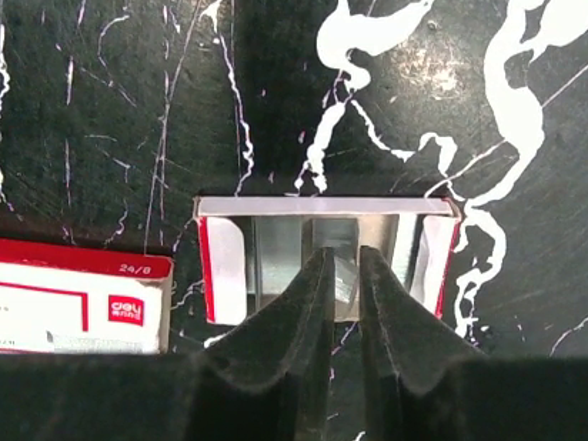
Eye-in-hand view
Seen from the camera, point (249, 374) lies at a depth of 2.9 in.
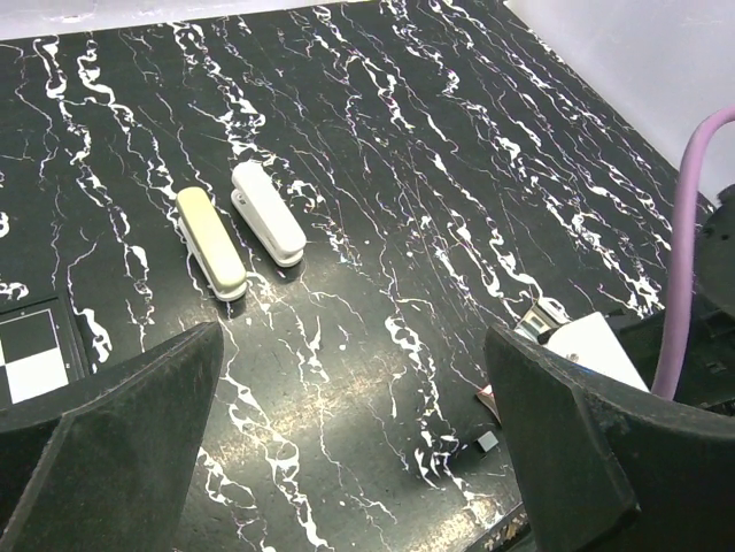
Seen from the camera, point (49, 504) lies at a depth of 2.6 in.
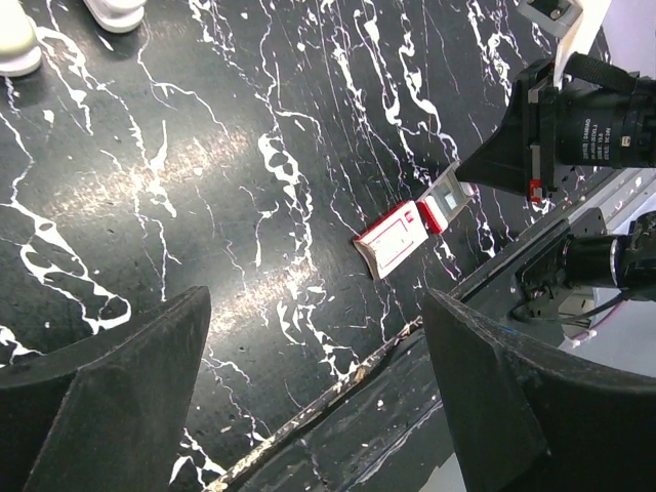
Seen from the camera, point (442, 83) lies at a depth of 15.8 in.
